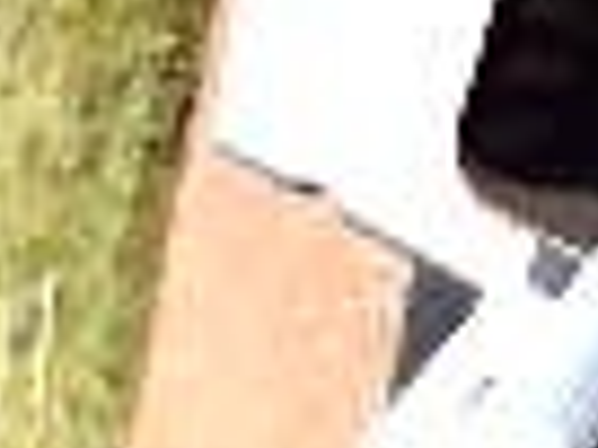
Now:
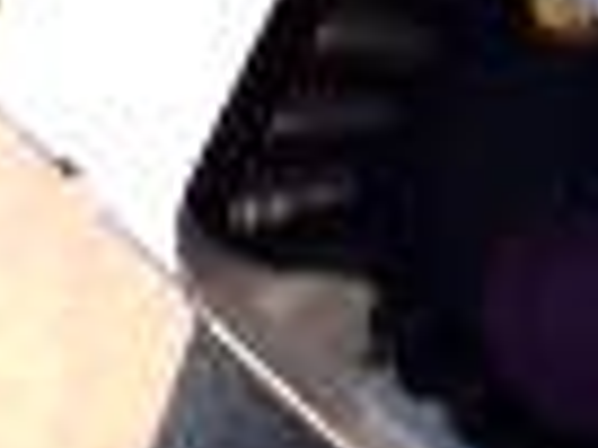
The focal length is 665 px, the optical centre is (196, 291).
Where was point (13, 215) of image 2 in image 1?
[211, 286]
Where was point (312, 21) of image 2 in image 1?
[523, 3]
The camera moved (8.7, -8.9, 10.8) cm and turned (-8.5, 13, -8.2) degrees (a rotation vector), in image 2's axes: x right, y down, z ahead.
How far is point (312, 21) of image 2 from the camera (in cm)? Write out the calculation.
In image 1: (523, 3)
Lens distortion: too large to triangulate
Estimated depth ~ 22.6 cm
